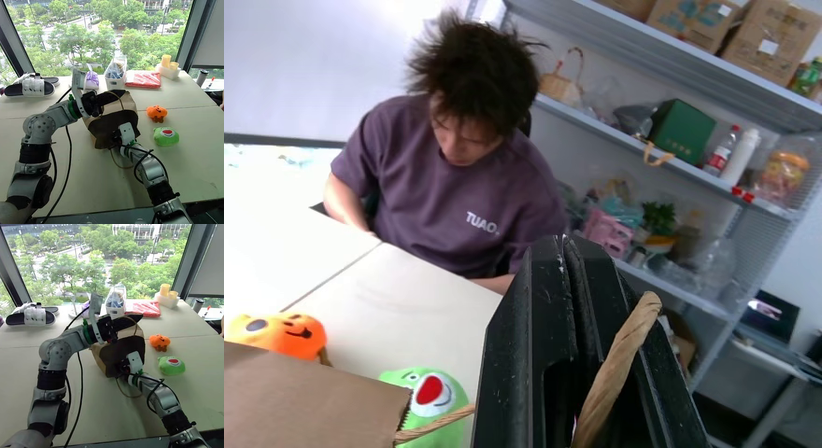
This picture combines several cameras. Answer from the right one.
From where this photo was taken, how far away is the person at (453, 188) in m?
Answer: 0.846 metres.
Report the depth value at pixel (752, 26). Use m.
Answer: 1.315 metres.
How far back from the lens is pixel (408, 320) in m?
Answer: 0.487 metres.
